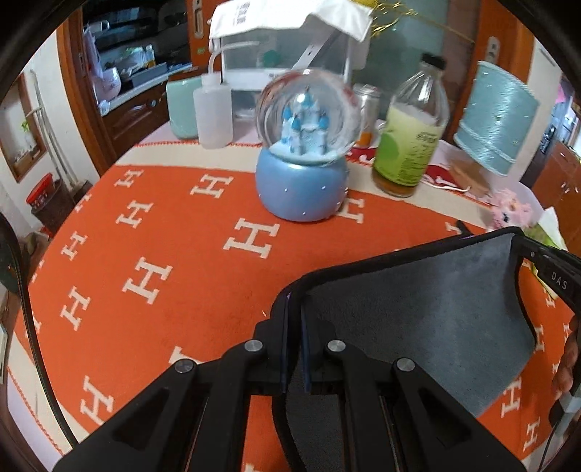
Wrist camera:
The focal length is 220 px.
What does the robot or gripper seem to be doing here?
Handling or folding a grey cloth
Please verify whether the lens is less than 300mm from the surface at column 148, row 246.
Yes
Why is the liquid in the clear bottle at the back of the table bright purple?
It isn't purple; the liquid in that bottle is light green.
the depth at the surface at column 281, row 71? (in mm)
316mm
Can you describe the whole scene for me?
A dark grey cloth with black edging is being held over a table covered in an orange cloth with a pale H pattern. Along the back of the table are a snow globe with a blue base, a bottle of green liquid, a white bottle and other items. Behind it are wooden door frames and what looks like a counter in another room.
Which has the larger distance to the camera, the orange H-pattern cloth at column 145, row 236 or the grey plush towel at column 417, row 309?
The orange H-pattern cloth
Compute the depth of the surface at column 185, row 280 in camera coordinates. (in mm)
195mm
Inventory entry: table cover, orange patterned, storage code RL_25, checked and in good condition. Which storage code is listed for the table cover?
RL_25
